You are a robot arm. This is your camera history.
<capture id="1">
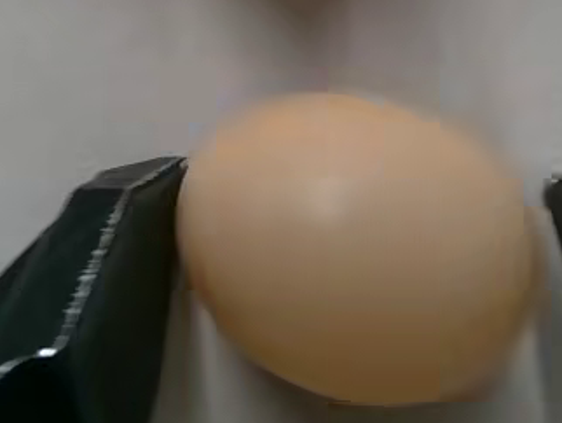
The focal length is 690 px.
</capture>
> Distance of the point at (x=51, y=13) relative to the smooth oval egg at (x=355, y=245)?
6.0 centimetres
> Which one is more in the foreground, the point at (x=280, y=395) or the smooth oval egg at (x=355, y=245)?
the smooth oval egg at (x=355, y=245)
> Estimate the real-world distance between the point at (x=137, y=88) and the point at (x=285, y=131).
3.0 centimetres
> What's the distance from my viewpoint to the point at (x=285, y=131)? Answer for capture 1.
8.2 centimetres
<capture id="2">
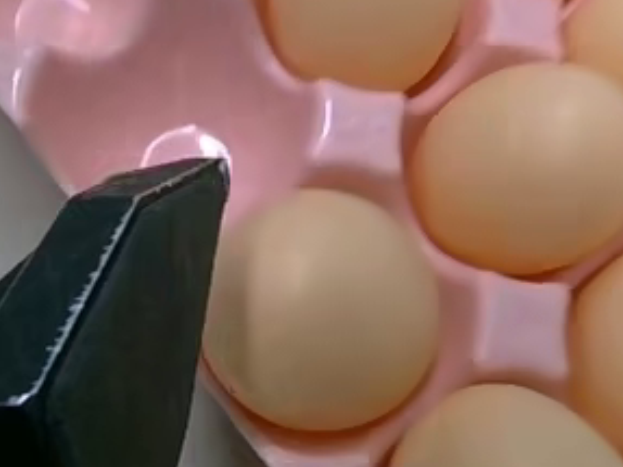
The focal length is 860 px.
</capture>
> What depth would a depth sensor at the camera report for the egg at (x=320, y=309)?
12.9 centimetres
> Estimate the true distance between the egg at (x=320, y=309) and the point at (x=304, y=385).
1.1 centimetres
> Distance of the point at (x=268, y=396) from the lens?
13.2 centimetres
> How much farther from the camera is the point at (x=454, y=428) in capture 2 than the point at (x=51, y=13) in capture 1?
2.9 centimetres
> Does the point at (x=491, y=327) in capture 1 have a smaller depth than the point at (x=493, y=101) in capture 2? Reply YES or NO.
YES
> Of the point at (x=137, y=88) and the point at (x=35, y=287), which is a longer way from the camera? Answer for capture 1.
the point at (x=137, y=88)
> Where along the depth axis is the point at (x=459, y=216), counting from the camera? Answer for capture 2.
15.0 centimetres
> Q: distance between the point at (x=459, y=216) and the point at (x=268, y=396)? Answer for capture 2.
4.6 centimetres
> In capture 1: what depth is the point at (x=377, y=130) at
8.1 centimetres
